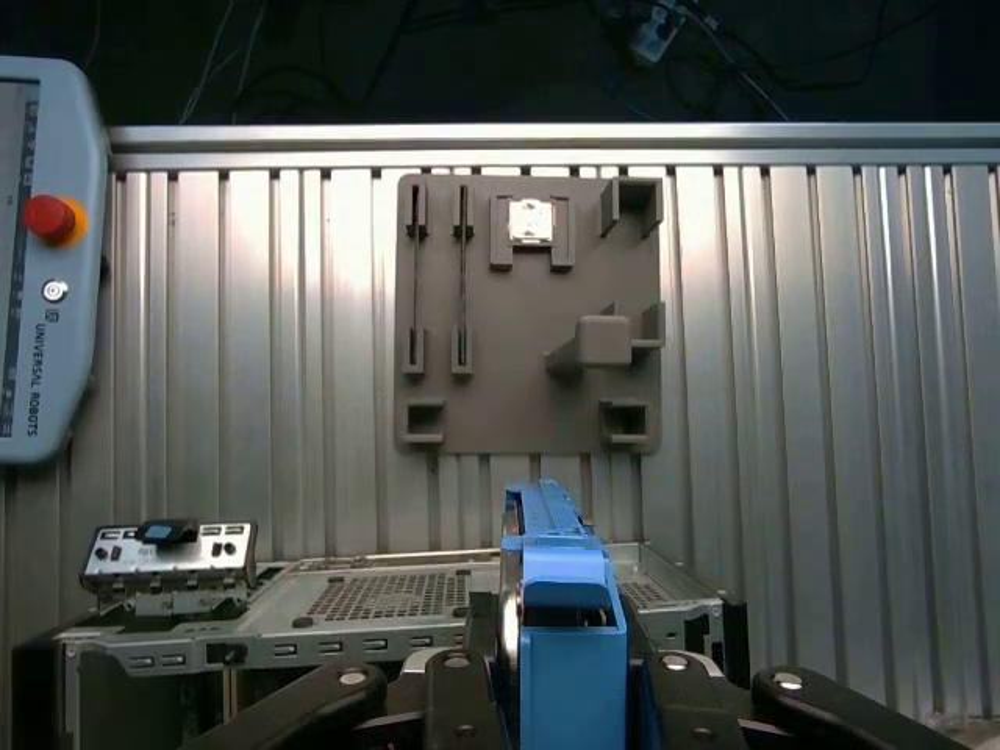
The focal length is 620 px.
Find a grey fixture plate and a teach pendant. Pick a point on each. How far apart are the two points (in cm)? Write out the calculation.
Grey fixture plate: at (532, 313), depth ≈ 48.1 cm
Teach pendant: at (47, 266), depth ≈ 43.8 cm
Difference in the image plane ≈ 35.0 cm
Depth difference = 48.1 - 43.8 = 4.3 cm
Total distance = √(difference in the image plane² + depth difference²) = √(35.0² + 4.3²) = 35.3 cm
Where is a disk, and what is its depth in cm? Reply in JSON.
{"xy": [561, 619], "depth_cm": 11.5}
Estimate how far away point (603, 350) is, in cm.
34.3
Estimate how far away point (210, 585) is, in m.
0.342
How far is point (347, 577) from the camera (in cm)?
40.8
